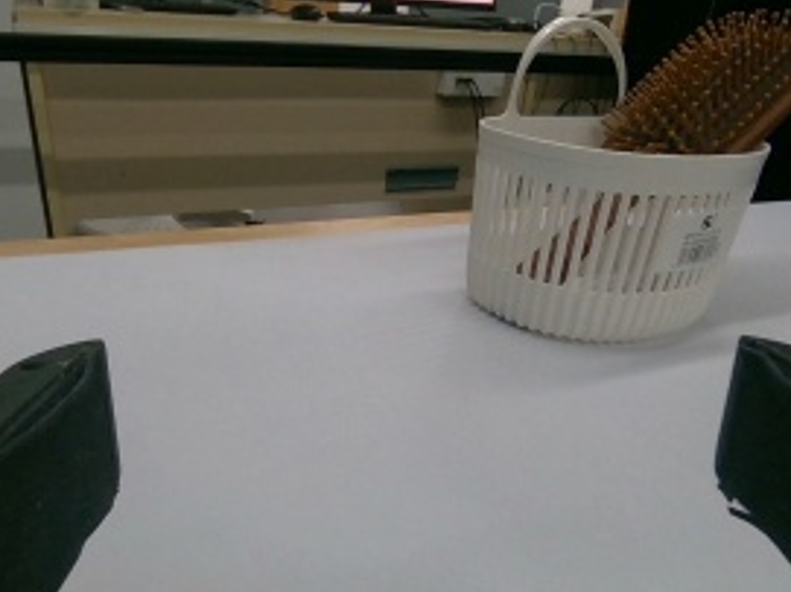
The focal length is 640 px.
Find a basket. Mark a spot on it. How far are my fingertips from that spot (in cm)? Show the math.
Where the fingertips would meet: at (402, 365), depth: about 11.4 cm
Basket: at (602, 228), depth: about 30.4 cm
Forward = object depth - fingertip depth = 30.4 - 11.4 = 19.0 cm
Right of the fingertips: about 11.3 cm
Down from the fingertips: about -5.3 cm
Straight-line distance = sqrt(forward^2 + right^2 + down^2) = sqrt(19.0^2 + 11.3^2 + (-5.3)^2) = 22.7 cm
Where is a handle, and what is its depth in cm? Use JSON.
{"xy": [567, 24], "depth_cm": 36.0}
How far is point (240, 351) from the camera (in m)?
0.311
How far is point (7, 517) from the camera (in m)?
0.064
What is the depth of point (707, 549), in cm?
20.8
